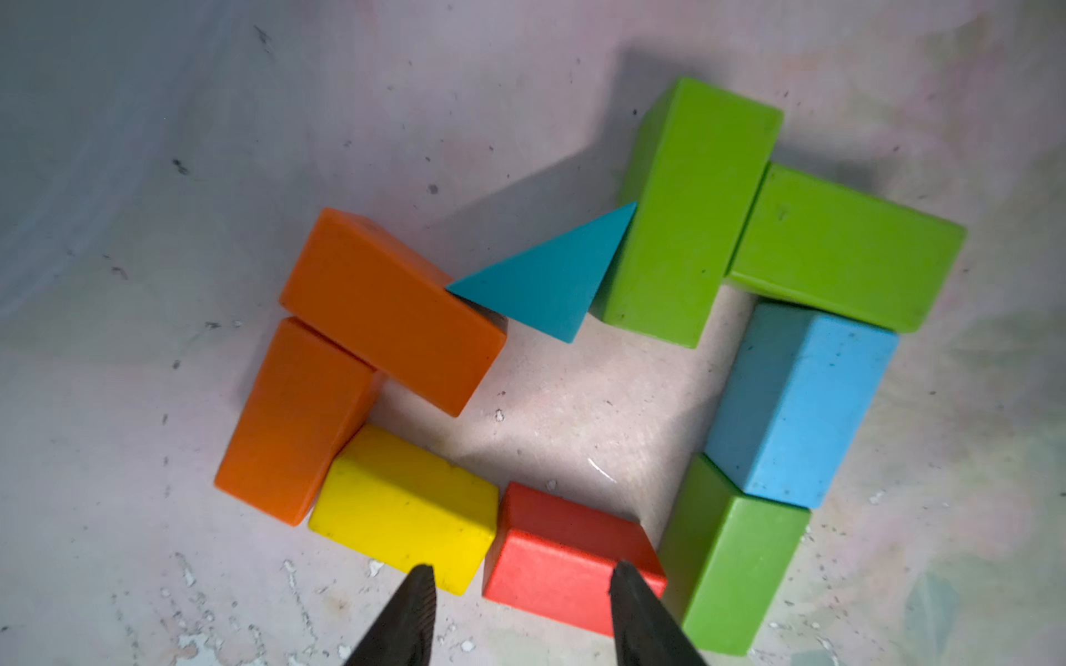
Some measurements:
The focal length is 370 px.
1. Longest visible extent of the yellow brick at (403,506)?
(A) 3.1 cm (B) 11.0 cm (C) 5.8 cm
(C)
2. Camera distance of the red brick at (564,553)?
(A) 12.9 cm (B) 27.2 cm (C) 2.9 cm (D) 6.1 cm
(A)
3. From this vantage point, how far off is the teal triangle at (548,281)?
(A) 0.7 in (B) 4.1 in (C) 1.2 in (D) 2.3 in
(B)
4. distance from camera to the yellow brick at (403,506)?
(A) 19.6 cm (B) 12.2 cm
(B)
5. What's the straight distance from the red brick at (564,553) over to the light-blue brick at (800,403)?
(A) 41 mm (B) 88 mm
(B)
